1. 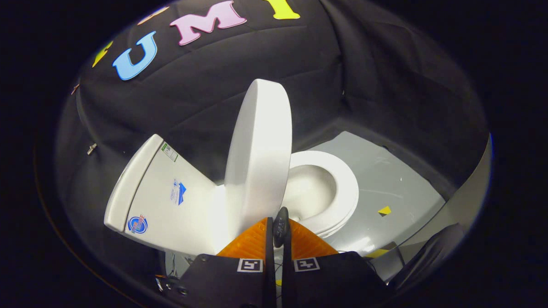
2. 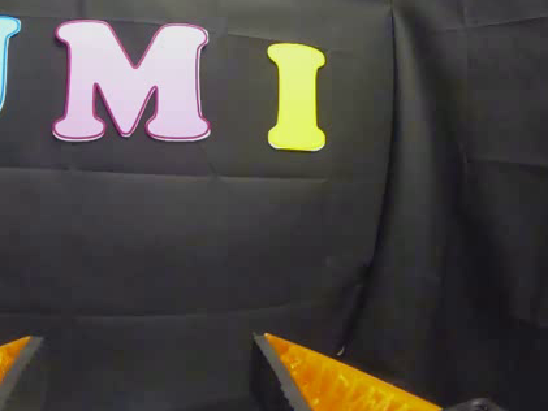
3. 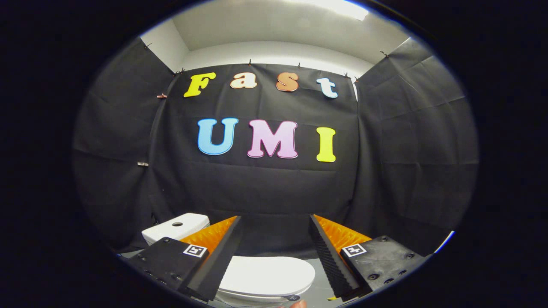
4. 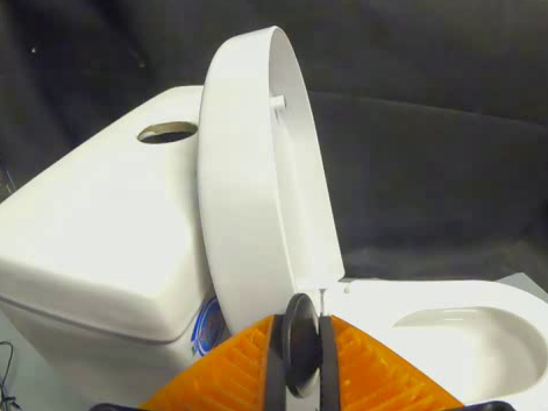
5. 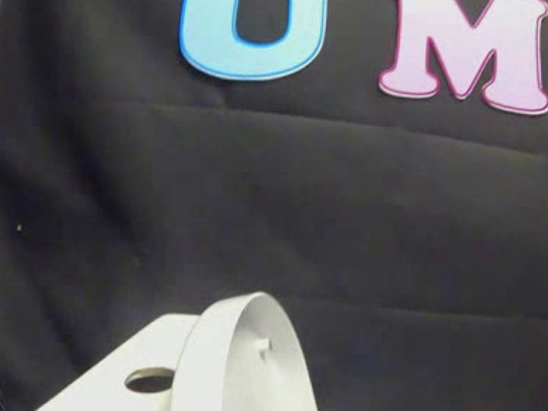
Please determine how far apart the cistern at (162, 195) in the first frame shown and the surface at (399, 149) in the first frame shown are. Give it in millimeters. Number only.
1191
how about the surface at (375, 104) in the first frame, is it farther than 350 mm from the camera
yes
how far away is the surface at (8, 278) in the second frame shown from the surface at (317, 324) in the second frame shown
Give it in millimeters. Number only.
803
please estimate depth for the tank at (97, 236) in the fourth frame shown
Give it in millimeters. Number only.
174
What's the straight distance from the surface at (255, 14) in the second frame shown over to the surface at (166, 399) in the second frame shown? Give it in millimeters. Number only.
1151
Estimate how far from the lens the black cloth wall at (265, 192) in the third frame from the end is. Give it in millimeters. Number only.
931
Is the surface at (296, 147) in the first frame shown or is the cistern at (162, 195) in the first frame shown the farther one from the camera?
surface at (296, 147) in the first frame shown
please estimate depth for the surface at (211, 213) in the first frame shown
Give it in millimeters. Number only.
421
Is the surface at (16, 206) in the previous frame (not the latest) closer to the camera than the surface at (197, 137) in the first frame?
yes
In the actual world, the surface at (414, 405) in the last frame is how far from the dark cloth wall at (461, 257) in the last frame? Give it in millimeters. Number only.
400
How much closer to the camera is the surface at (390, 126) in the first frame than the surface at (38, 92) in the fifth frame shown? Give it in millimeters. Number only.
192
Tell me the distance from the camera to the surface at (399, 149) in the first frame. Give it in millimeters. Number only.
728
